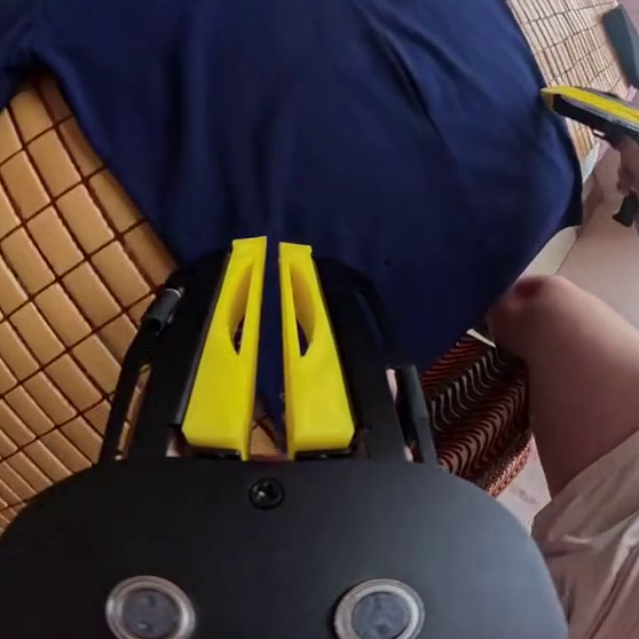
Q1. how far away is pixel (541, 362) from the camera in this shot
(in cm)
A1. The camera is 37.1 cm from pixel (541, 362).

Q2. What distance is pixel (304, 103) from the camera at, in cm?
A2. Roughly 17.1 cm.

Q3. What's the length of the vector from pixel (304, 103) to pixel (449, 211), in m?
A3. Roughly 0.142 m.

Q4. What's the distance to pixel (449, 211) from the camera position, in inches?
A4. It's 9.4 in away.

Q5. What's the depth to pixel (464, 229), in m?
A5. I'd estimate 0.249 m.

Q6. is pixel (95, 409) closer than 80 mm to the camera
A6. No

